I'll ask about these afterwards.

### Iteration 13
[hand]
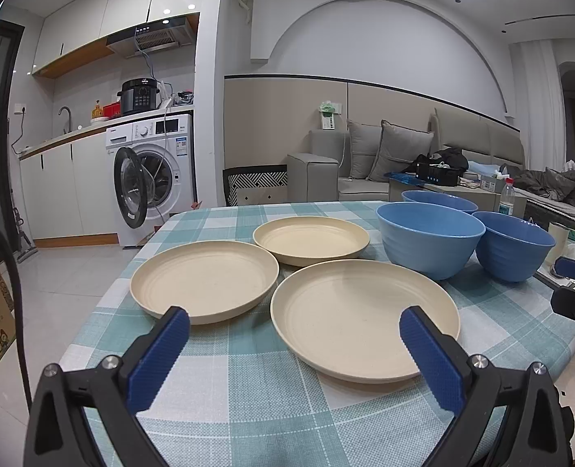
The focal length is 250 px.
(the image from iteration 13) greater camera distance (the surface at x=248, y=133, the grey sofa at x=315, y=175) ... the surface at x=248, y=133

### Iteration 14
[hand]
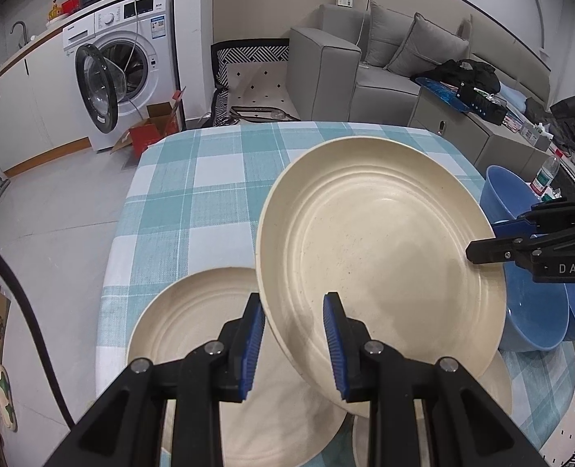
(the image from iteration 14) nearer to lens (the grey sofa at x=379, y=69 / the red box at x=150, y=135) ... the red box
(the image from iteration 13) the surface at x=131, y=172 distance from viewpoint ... 130.8 centimetres

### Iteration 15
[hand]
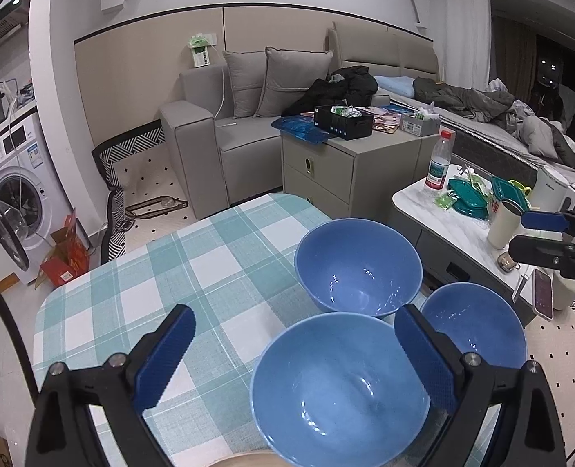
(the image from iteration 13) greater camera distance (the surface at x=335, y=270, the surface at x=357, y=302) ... the surface at x=335, y=270
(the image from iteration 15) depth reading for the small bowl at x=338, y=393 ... 24.5 centimetres
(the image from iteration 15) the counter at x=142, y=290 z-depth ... 38.5 centimetres
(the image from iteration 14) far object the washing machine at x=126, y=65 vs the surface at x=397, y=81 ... the surface at x=397, y=81
